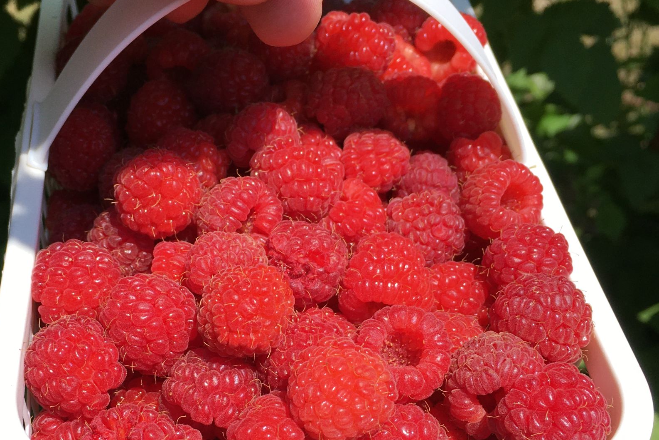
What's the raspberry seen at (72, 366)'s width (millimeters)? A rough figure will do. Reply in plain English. Approximately 20 mm.
